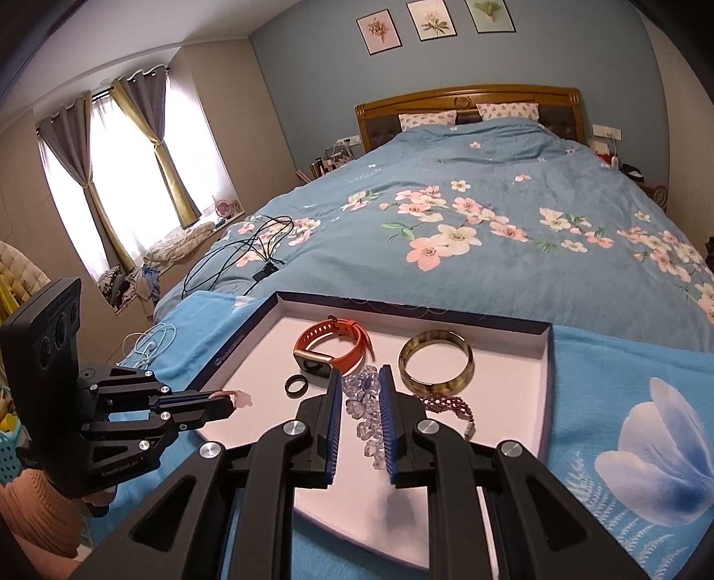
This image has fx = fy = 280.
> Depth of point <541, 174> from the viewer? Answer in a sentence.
Point <541, 174> is at a depth of 30.0 inches.
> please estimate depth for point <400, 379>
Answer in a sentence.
Measured from the camera, point <400, 379> is 8.6 inches away.
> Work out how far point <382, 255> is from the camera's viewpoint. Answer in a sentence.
Point <382, 255> has a depth from the camera of 19.0 inches.
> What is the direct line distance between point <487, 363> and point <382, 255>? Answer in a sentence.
Between point <487, 363> and point <382, 255>, the distance is 12.6 inches.
